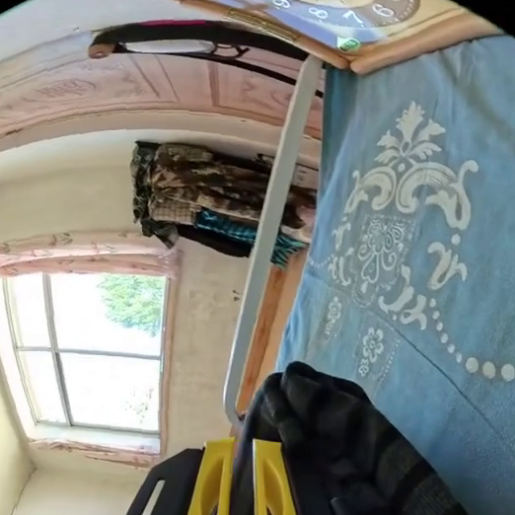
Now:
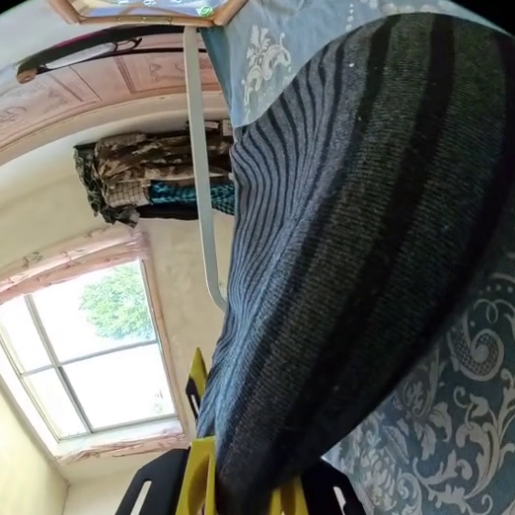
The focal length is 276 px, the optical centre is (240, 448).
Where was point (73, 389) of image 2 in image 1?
[64, 378]
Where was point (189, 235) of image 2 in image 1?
[222, 268]
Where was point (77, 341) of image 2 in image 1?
[81, 334]
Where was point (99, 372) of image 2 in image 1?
[94, 370]
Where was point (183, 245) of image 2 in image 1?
[213, 275]
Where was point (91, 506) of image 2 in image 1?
[52, 497]
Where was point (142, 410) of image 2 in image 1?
[126, 420]
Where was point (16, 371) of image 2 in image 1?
[13, 343]
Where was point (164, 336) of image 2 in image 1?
[168, 358]
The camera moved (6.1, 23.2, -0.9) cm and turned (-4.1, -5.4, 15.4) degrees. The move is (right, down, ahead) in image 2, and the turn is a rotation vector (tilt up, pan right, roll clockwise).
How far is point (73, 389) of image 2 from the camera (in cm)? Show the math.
In image 1: (64, 378)
Lens distortion: too large to triangulate
Depth ~ 291.9 cm
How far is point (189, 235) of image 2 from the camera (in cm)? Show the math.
In image 1: (222, 268)
Lens distortion: too large to triangulate
Depth ~ 183.7 cm
